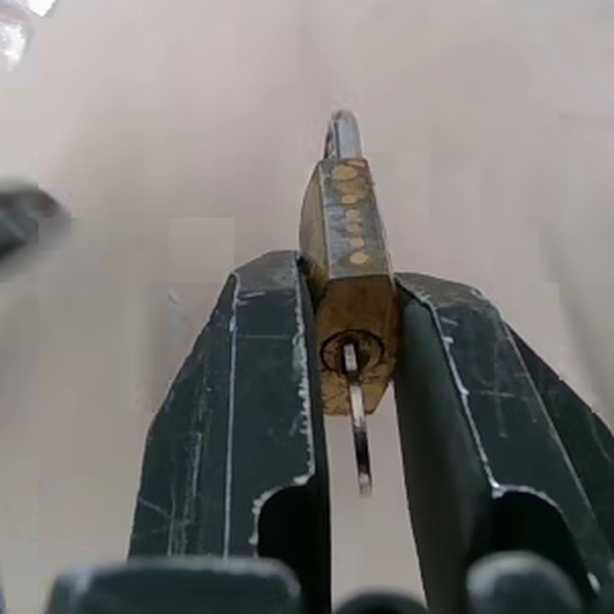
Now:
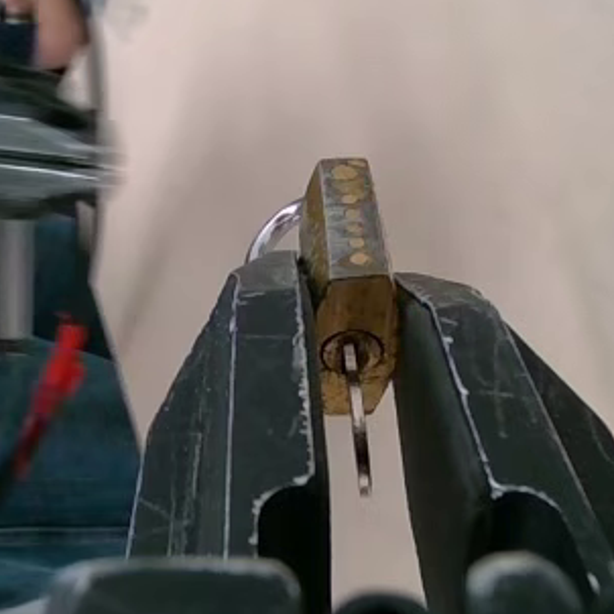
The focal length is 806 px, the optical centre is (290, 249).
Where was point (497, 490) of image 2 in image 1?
on the gripper
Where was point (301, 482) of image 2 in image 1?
on the gripper
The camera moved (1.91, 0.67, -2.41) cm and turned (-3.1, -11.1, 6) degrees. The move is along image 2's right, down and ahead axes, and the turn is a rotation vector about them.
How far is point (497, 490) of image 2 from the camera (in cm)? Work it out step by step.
Same point in image 1: it moves with the camera, so can't triangulate
Depth by eye ~ 6.2 cm
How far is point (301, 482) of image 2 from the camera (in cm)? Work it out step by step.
Same point in image 1: it moves with the camera, so can't triangulate
Depth by eye ~ 6.0 cm
